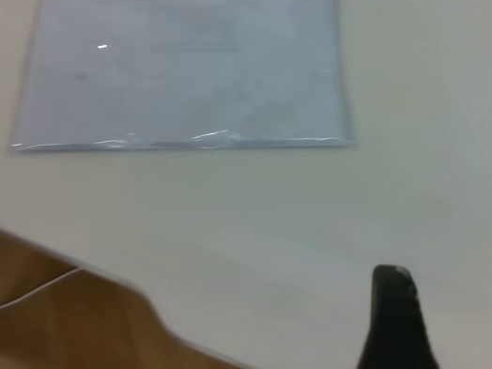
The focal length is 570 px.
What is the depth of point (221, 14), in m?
0.624
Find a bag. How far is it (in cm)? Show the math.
Location: (188, 50)
Endpoints: (27, 57), (339, 51)
Span in pixels = √((339 - 27)² + (57 - 51)²) = 312 px
Actual span ≈ 31.8 cm
Distance = focal length · actual span / span in pixels = 570 · 31.8 / 312 = 58.1 cm
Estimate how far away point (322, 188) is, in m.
0.534
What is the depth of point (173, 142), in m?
0.542
